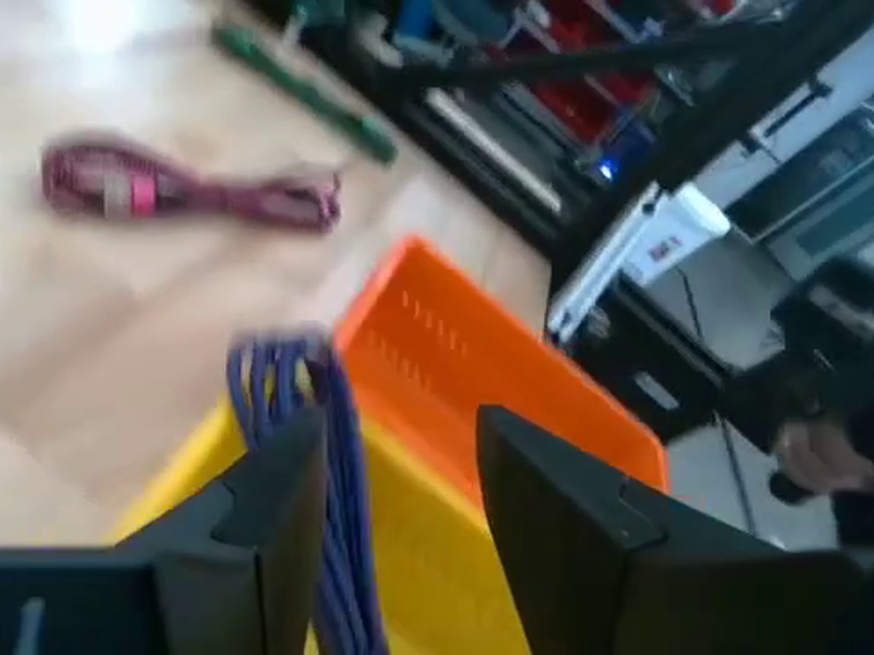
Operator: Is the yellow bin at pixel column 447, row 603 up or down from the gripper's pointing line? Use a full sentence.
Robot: To aim directly at the yellow bin at pixel column 447, row 603, the end effector must shift, in its own frame, down.
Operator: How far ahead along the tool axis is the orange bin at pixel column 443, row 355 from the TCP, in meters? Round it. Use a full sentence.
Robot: The remaining forward travel before the fingers are even with the orange bin at pixel column 443, row 355 is 0.16 meters.
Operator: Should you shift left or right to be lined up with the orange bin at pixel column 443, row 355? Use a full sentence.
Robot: To center on the orange bin at pixel column 443, row 355, the arm must translate right.
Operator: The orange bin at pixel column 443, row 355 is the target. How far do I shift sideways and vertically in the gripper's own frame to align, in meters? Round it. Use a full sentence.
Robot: Aligning the claw with the orange bin at pixel column 443, row 355 in the tool frame takes 0.03 meters right and 0.05 meters down.
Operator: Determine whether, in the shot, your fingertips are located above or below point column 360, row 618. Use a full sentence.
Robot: In the shot, the fingertips are above point column 360, row 618.
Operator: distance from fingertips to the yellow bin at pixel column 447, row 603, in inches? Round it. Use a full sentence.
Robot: The yellow bin at pixel column 447, row 603 sits 4 inches from the gripper's fingertips.
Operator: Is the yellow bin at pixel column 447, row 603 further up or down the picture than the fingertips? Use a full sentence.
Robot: In the picture, the yellow bin at pixel column 447, row 603 appears further down.
